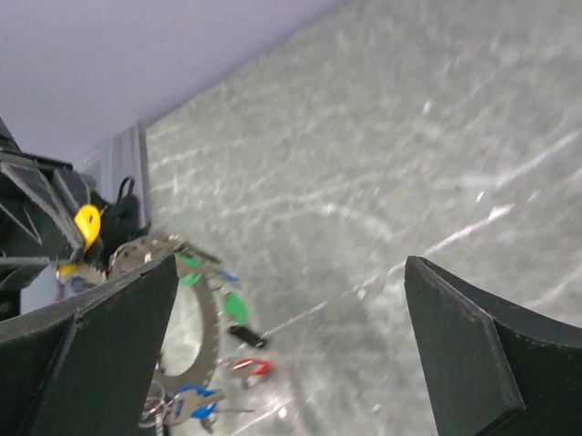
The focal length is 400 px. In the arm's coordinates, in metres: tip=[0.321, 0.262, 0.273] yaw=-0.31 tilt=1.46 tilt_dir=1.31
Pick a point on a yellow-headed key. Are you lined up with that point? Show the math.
Yellow-headed key: pixel (85, 222)
Going straight down, the gripper lands at: (419, 385)
Error right in the picture ≈ -0.134 m
Error up in the picture ≈ 0.054 m
Picture right, in the arm's axes = (cos(yaw), sin(yaw)) = (cos(-0.31), sin(-0.31)) = (0.952, -0.305)
Picture up, in the arm's axes = (-sin(yaw), cos(yaw)) = (0.305, 0.952)
Move = error right × picture right + error up × picture up = -0.134 × (0.952, -0.305) + 0.054 × (0.305, 0.952) = (-0.111, 0.092) m
New position = tip + move = (0.321, 0.262) + (-0.111, 0.092) = (0.210, 0.354) m
Length of the move = √((-0.111)² + 0.092²) = 0.144 m
Lined up (within 0.02 m)? 0.144 ≥ 0.02, so no
